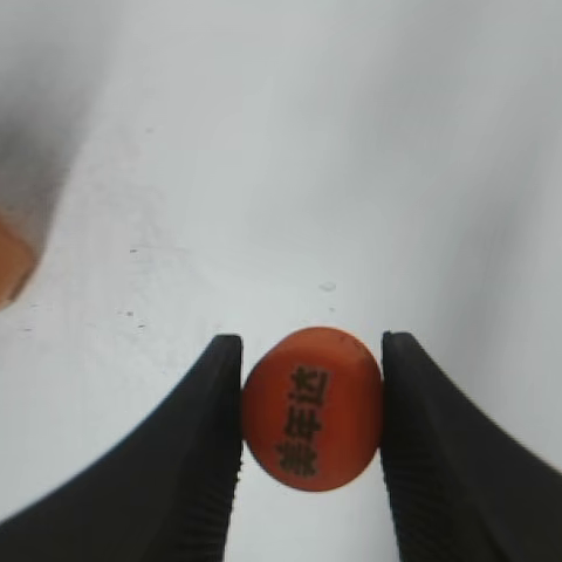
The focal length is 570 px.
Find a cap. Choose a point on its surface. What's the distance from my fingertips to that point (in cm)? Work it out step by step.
Where the fingertips would meet: at (314, 380), depth ≈ 12.1 cm
Cap: at (312, 406), depth ≈ 10.9 cm
Forward = object depth − fingertip depth = 10.9 − 12.1 = -1.2 cm
Right of the fingertips ≈ 0.0 cm
Down from the fingertips ≈ 0.3 cm
Distance = √(forward² + right² + down²) = √((-1.2)² + 0.0² + 0.3²) = 1.2 cm
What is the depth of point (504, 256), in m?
0.33
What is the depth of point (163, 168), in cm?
32.4
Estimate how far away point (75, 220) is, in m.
0.33
